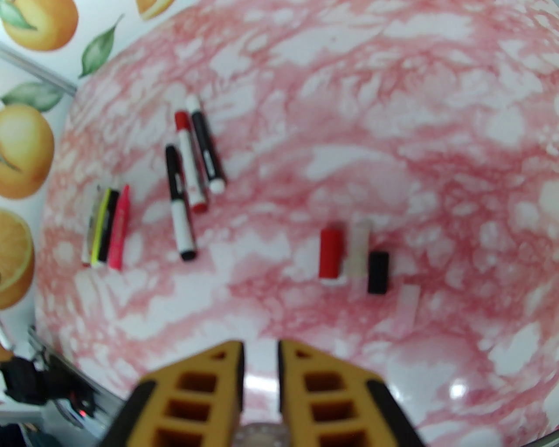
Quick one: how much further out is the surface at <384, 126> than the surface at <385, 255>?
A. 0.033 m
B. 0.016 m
A. 0.033 m
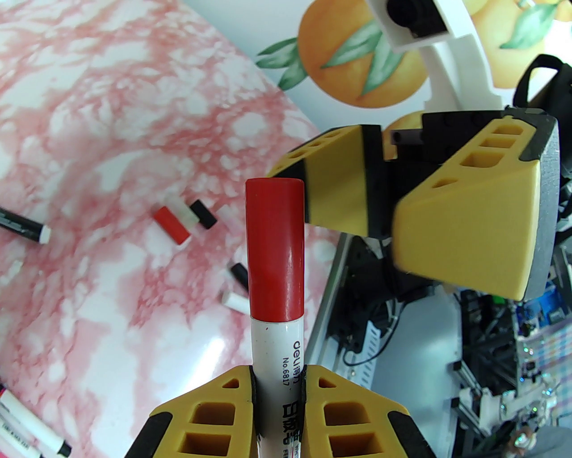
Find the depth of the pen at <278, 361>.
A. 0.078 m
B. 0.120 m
A. 0.078 m
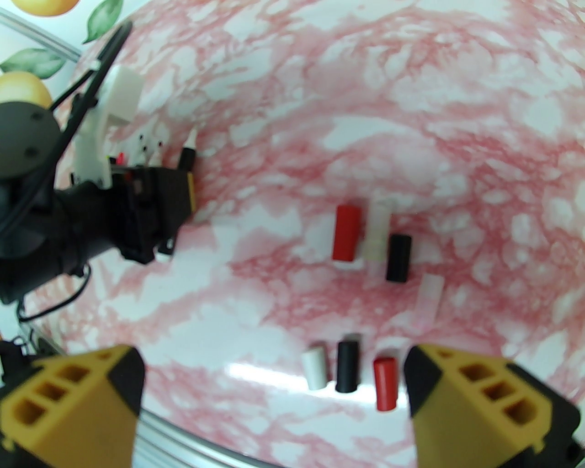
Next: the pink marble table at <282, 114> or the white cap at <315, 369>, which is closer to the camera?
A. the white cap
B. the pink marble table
A. the white cap
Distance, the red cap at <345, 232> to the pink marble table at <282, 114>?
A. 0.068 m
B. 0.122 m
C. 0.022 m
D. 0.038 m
B. 0.122 m
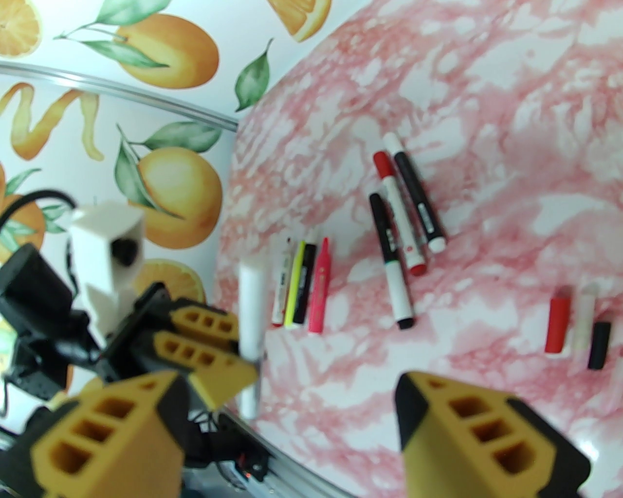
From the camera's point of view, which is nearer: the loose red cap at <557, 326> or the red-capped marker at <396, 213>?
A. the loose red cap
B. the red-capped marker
A. the loose red cap
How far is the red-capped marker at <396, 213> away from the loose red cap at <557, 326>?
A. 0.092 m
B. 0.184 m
B. 0.184 m
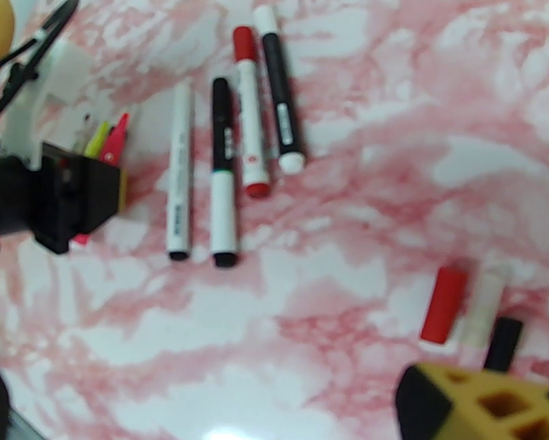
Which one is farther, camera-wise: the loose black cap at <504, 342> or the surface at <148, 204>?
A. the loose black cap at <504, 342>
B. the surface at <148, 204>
B. the surface at <148, 204>
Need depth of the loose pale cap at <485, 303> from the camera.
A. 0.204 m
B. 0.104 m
A. 0.204 m
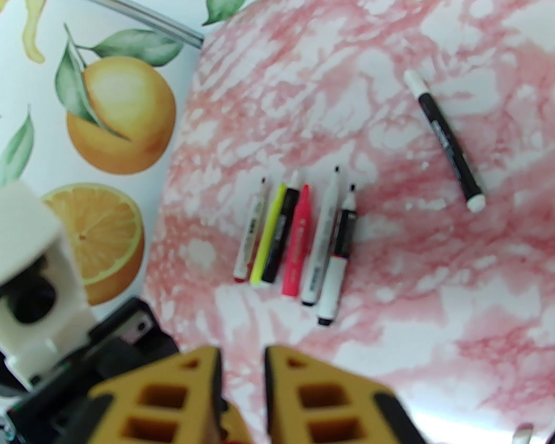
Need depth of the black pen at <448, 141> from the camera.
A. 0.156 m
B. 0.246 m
B. 0.246 m
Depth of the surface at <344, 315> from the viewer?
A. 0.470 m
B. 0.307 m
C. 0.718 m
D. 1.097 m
B. 0.307 m
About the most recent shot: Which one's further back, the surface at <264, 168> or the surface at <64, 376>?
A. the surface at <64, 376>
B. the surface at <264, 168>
B. the surface at <264, 168>
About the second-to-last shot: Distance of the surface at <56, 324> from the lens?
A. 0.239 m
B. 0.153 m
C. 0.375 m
C. 0.375 m
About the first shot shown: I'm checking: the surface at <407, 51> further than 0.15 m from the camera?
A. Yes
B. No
A. Yes
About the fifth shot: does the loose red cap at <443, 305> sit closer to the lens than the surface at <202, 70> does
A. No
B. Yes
B. Yes
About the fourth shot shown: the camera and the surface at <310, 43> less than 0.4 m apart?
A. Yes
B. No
B. No
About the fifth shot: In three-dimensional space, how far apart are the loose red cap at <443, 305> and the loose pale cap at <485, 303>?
0.023 m
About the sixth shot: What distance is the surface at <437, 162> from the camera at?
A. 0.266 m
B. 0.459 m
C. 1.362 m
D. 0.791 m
A. 0.266 m
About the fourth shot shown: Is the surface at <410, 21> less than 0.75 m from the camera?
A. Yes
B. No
A. Yes
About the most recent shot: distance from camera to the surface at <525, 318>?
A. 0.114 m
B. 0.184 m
B. 0.184 m
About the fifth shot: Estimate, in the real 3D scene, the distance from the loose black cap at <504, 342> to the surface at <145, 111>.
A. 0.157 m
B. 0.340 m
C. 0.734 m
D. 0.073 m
B. 0.340 m
